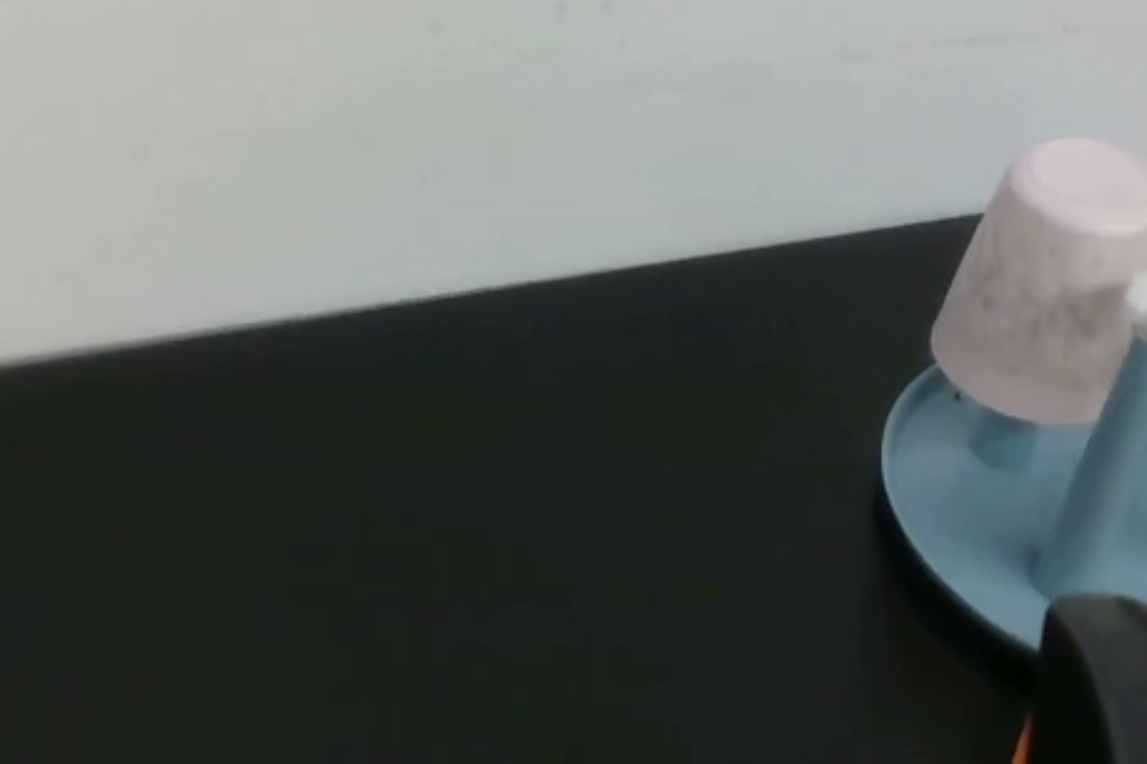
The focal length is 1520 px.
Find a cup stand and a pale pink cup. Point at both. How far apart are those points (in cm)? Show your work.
Cup stand: pixel (975, 517), depth ≈ 66.6 cm
Pale pink cup: pixel (1030, 334), depth ≈ 58.9 cm
Offset across the image ≈ 8.1 cm
Depth offset = 66.6 - 58.9 = 7.7 cm
Straight-line distance = √(offset across the image² + depth offset²) = √(8.1² + 7.7²) = 11.2 cm
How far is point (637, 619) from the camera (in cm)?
61.5
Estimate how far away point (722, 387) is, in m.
0.733
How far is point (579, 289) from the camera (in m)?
0.790
